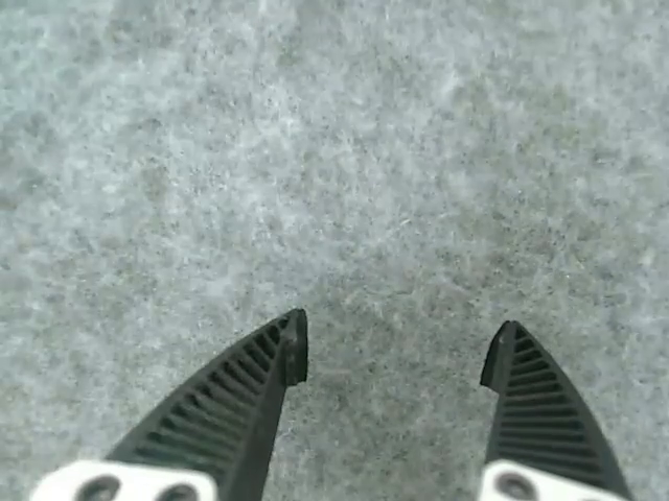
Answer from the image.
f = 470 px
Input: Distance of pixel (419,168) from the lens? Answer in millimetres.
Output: 139 mm or so.
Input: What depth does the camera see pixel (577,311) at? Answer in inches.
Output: Around 5.5 in.
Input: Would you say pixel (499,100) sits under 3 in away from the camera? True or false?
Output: False
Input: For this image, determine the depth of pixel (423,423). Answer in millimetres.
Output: Somewhere near 130 mm.
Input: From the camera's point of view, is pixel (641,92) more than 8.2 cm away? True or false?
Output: True
